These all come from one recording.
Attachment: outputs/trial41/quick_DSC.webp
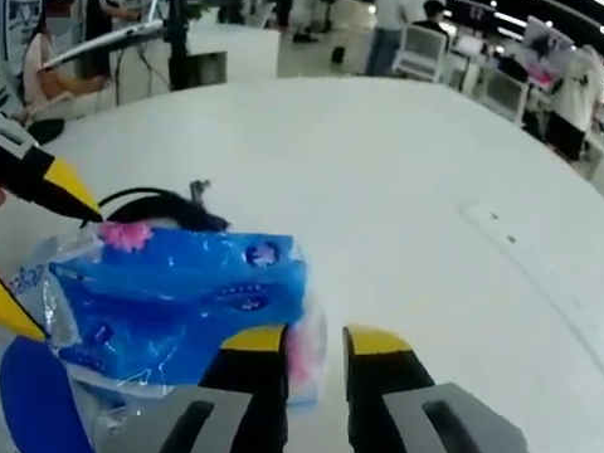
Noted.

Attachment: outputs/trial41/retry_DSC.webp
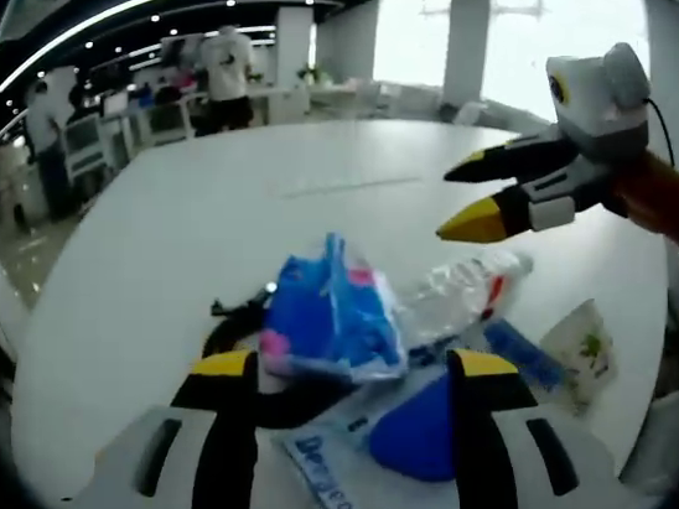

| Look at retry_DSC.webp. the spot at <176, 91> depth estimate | 154.6 cm |
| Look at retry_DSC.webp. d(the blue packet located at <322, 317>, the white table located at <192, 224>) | 27.9 cm |
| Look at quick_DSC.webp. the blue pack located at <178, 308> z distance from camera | 10.7 cm |
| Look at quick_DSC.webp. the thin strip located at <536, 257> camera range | 19.5 cm |
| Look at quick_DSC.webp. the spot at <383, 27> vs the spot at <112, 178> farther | the spot at <383, 27> |
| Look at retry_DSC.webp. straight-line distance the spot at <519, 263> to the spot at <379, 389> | 18.8 cm |
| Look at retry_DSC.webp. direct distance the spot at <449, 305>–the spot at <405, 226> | 17.0 cm |
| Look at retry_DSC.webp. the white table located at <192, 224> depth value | 34.7 cm |
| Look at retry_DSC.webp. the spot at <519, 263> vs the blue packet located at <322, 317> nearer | the blue packet located at <322, 317> |
